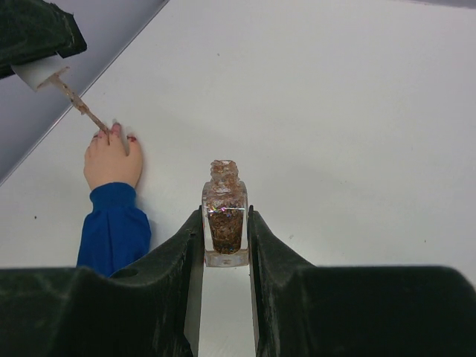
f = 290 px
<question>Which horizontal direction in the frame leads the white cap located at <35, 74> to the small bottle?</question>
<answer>right</answer>
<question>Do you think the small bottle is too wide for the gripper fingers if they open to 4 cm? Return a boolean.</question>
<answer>false</answer>
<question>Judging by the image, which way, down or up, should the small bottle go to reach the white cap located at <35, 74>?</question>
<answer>up</answer>
